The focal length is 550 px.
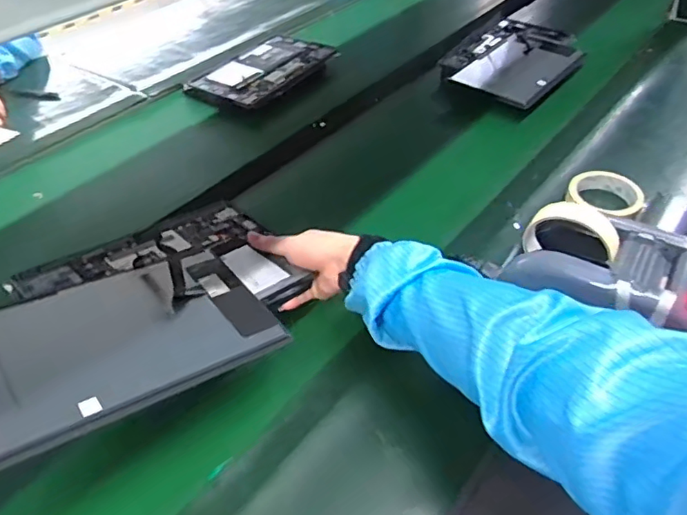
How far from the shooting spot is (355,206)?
2.741 feet

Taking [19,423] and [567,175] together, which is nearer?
[19,423]

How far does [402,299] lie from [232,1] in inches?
46.49

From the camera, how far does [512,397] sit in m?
0.377

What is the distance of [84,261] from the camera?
21.94 inches

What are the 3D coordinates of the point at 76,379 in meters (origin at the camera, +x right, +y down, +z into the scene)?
(-0.207, 0.095, 0.434)

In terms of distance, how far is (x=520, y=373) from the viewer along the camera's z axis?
37.0 cm

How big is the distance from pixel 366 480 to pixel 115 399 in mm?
233

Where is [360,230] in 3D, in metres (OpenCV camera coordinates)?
(0.027, -0.040, 0.838)

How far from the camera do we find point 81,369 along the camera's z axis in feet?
1.451

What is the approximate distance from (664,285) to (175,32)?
125.7 centimetres

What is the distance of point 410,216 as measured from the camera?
80.6 cm

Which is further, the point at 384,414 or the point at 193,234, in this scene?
the point at 193,234

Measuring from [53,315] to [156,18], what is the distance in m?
1.104

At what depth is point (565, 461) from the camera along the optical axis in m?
0.336

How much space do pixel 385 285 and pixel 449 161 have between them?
0.332m

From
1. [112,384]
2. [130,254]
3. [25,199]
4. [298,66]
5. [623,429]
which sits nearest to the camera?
[623,429]

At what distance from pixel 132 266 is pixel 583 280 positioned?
1.423 feet

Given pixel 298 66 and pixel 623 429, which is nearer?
pixel 623 429

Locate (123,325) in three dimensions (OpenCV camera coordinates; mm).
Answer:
(-193, 60, 490)

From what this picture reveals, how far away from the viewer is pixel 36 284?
1.705 feet

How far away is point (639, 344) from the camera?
12.19 inches

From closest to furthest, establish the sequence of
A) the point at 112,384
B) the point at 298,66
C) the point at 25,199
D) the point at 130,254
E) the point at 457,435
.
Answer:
the point at 112,384 → the point at 457,435 → the point at 130,254 → the point at 25,199 → the point at 298,66
